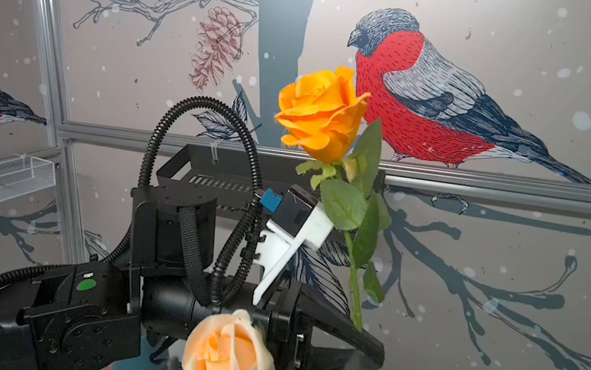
Q: I want to know how far the surface at 86,80 is from the camera.
A: Roughly 0.873 meters.
Q: Is the distance from the camera to the surface at 483,334 greater than the distance to the surface at 53,225? Write 1 for yes and 0 for no.
A: 0
Q: Looking at this photo, what's the depth of the surface at 294,125?
A: Roughly 0.248 meters.
